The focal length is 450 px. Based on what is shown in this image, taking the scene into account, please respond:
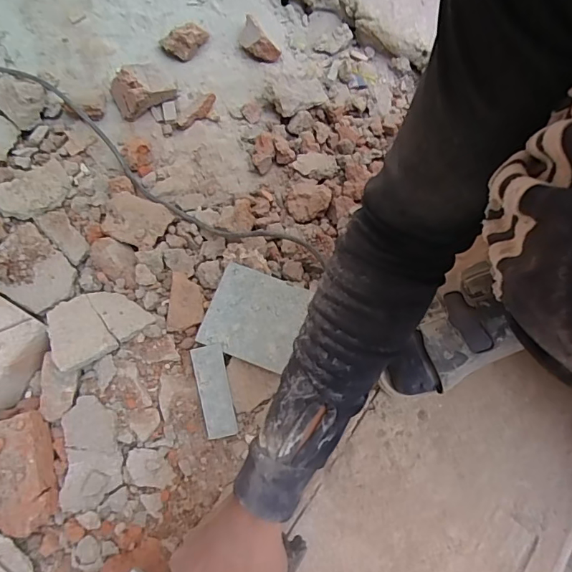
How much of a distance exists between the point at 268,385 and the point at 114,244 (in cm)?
25.3

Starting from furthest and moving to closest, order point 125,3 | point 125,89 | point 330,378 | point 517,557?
point 125,3, point 125,89, point 517,557, point 330,378

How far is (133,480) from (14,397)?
0.539 feet

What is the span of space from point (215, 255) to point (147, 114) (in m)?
0.242

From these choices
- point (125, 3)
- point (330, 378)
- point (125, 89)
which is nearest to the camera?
point (330, 378)

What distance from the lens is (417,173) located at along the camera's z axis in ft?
0.824

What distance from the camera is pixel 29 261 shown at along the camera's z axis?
54.7cm

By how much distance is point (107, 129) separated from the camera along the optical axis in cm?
62.6

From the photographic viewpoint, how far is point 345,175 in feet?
1.996

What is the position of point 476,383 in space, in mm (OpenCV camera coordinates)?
(206, 106, 489)

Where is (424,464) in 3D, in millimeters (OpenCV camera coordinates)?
(140, 180, 456)

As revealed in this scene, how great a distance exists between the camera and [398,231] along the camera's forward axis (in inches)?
11.87

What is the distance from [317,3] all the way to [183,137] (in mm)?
311

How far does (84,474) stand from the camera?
0.473m

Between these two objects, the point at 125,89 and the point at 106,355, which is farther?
the point at 125,89

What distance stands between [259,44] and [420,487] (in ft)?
2.023

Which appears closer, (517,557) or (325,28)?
(517,557)

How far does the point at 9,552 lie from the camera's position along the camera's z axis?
0.432 m

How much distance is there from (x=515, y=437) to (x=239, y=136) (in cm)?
51.5

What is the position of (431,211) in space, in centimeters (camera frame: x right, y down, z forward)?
(8.8, -4.5, 27.4)

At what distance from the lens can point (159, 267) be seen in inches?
21.74

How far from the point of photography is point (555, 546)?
438 mm
